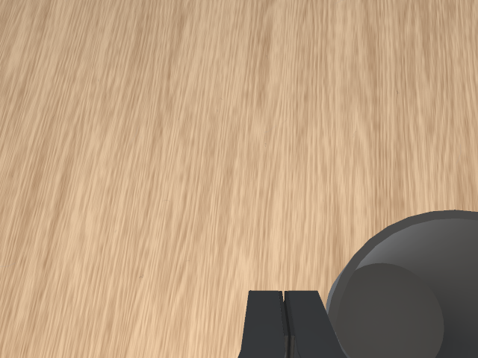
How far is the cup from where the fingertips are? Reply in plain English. About 4.3 inches.
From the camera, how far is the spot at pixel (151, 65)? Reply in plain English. Roughly 9.4 inches from the viewpoint.
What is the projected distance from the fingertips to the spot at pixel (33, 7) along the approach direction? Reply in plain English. Roughly 8.0 inches.
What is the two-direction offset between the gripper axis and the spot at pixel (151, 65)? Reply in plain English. The offset is 3.2 inches to the left and 2.8 inches up.
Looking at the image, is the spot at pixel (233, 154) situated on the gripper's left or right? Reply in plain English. Left, I think.
